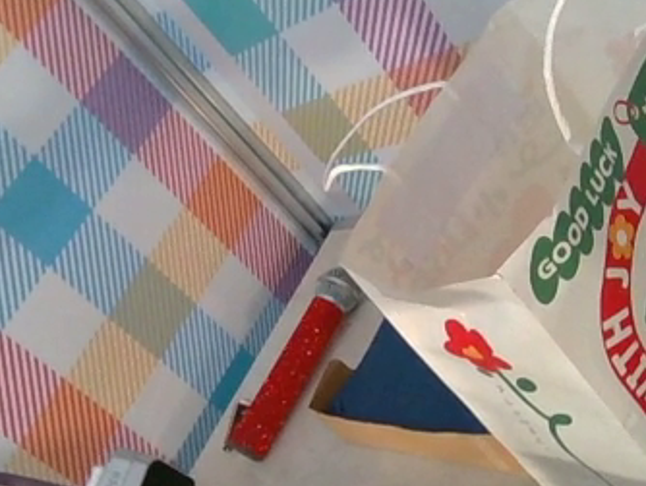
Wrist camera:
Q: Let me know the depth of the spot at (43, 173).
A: around 83.0cm
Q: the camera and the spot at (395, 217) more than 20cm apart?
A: yes
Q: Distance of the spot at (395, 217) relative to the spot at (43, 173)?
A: around 53.9cm
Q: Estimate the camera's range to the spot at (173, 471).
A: around 33.2cm
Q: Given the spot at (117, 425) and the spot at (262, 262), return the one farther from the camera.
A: the spot at (262, 262)
